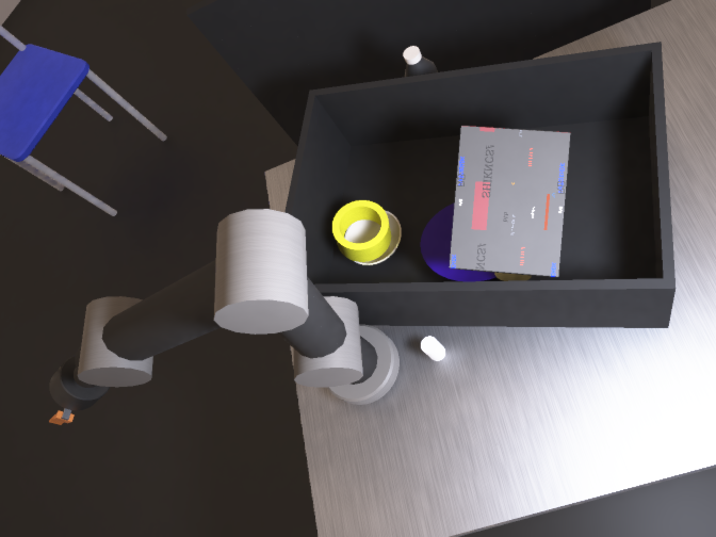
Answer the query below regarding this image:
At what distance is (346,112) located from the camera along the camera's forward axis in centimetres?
116.0

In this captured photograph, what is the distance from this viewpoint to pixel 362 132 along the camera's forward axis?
1.215m

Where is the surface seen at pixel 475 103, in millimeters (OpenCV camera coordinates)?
(210, -294, 1077)

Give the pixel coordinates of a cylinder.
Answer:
(433, 348)

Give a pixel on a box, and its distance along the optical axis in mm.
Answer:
[509,200], 839 mm

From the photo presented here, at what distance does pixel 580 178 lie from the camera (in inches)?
40.93

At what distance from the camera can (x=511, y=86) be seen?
1.020m

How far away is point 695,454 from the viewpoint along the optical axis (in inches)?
32.14

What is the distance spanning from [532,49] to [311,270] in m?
0.864

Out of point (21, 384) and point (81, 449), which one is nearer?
point (81, 449)

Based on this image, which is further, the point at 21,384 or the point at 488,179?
the point at 21,384

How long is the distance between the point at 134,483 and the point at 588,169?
5.741 ft

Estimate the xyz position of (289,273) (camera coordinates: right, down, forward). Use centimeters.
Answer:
(-7.4, 0.5, 66.8)

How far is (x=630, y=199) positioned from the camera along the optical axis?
990 millimetres

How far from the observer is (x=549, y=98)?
103.2 centimetres

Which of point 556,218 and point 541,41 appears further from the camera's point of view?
point 541,41

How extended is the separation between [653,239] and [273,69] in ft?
3.023

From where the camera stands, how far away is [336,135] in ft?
3.950

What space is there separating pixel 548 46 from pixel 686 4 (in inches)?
17.36
